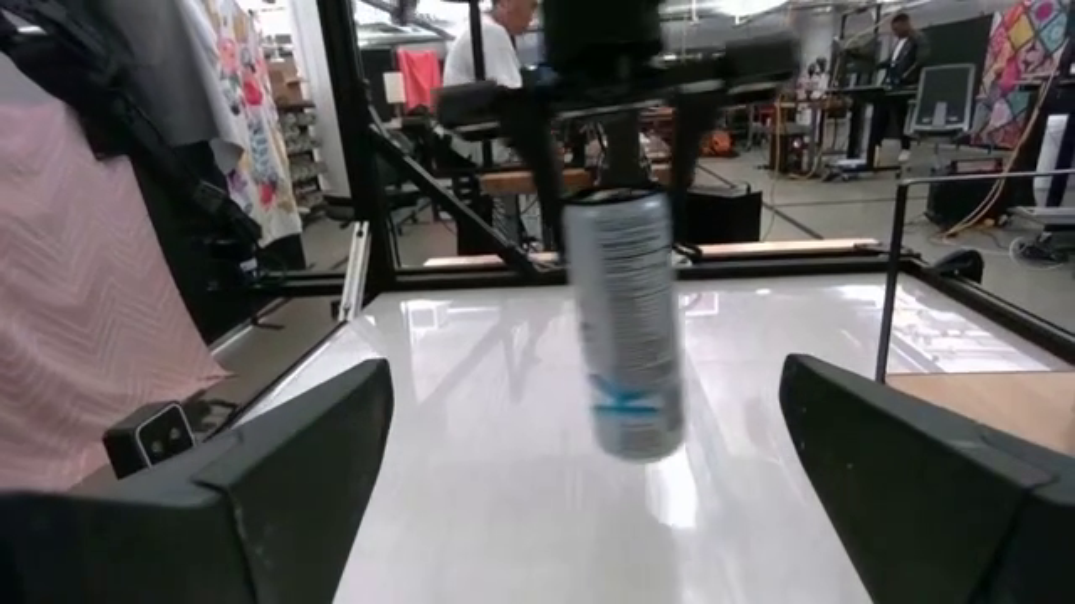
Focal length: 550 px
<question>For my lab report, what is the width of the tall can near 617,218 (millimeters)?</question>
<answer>Close to 54 millimeters.</answer>
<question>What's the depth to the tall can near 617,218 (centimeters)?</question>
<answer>That's 28.1 centimeters.</answer>
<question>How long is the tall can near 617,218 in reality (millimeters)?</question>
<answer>It's about 159 millimeters long.</answer>
